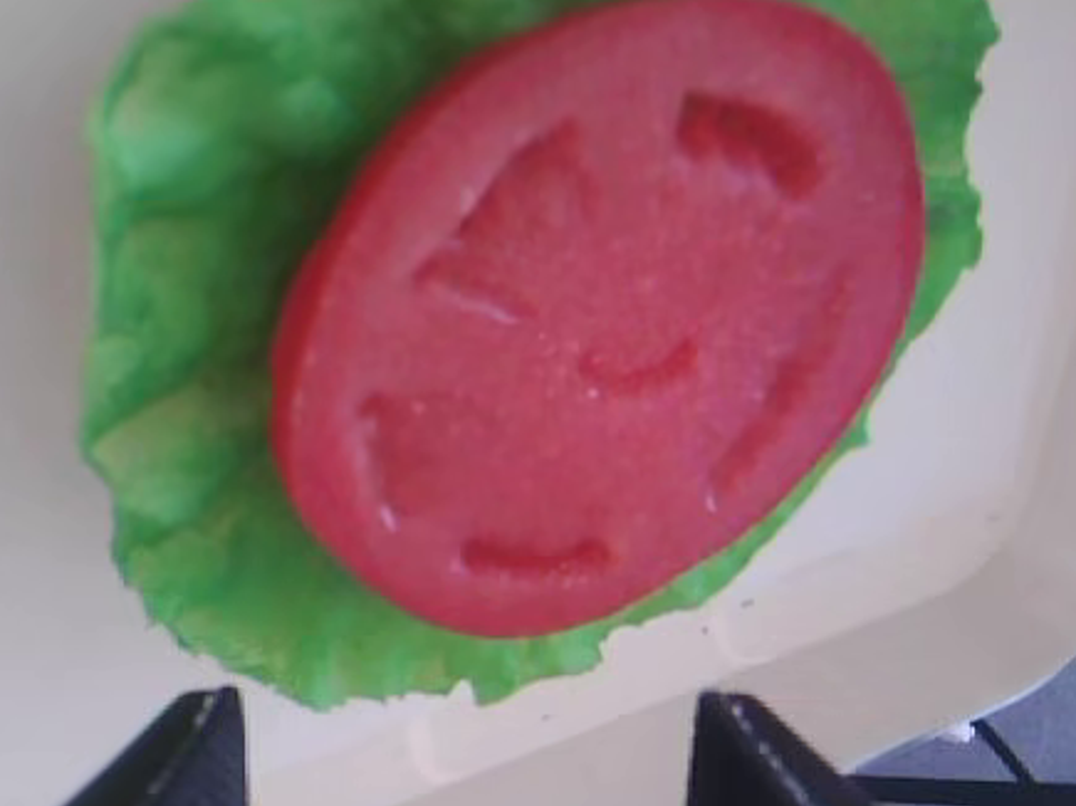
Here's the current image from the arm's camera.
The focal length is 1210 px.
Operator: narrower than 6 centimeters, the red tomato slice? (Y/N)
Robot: N
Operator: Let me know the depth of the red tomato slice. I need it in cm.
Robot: 13.9
